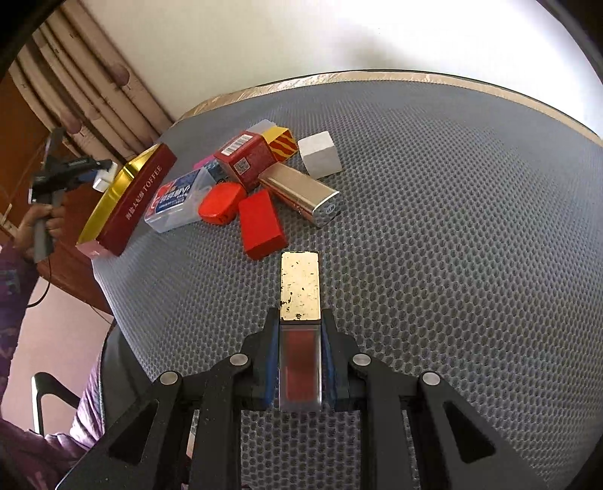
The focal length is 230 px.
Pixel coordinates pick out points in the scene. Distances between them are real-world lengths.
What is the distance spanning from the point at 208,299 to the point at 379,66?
0.526 metres

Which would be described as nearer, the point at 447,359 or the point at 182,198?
the point at 447,359

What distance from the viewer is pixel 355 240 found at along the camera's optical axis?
6.96 inches

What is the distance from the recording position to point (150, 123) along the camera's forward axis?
765mm

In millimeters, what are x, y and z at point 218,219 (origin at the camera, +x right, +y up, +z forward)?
(-85, 36, 229)

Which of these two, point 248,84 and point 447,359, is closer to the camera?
point 447,359

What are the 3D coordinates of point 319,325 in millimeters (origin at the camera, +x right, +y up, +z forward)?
(9, -33, 103)

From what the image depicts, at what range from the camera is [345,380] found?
7.0 cm

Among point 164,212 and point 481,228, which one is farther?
point 164,212

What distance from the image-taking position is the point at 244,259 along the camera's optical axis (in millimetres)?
207

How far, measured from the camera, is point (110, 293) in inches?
10.89

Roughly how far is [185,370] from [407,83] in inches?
19.15

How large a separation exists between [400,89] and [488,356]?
1.214ft

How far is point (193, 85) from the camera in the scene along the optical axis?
0.594 m

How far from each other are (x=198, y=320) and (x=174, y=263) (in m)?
0.089

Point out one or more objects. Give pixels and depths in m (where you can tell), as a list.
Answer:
- narrow lipstick tube [300, 320]: 0.103 m
- purple sleeve [8, 287]
- clear plastic case [177, 200]
- gold metal case [302, 190]: 0.192 m
- white cube [320, 155]: 0.201 m
- red carton [247, 158]: 0.223 m

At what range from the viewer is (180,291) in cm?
21.6

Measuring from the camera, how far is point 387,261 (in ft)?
0.526
